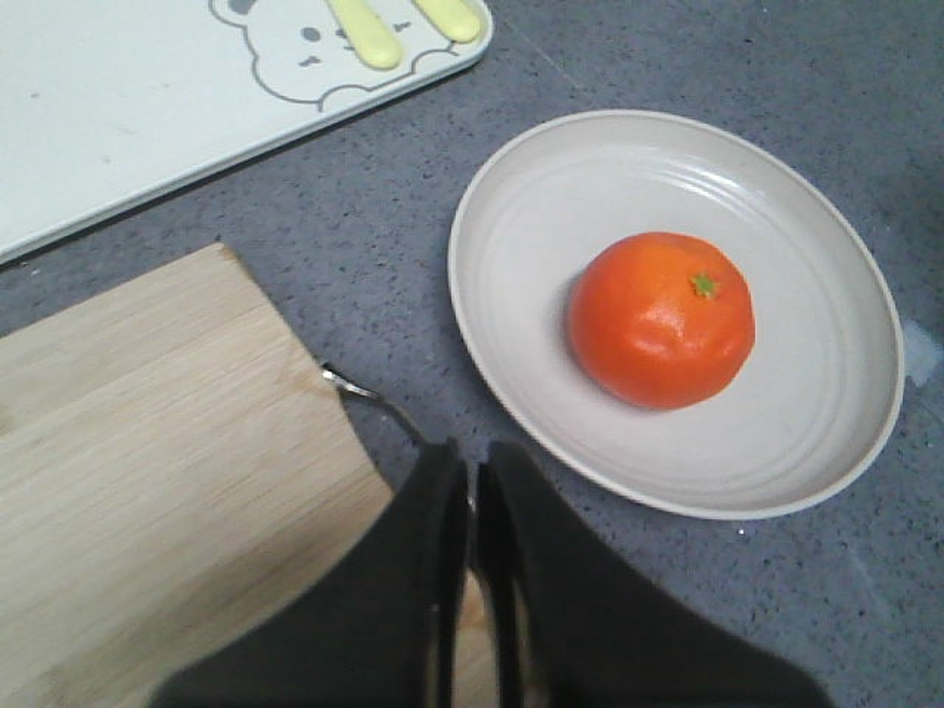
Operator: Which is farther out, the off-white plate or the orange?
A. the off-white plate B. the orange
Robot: A.
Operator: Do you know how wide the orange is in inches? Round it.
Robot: 3 inches.
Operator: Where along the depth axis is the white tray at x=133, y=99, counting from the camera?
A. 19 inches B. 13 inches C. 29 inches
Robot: B.
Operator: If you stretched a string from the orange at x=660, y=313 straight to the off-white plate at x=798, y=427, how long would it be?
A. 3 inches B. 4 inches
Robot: B.
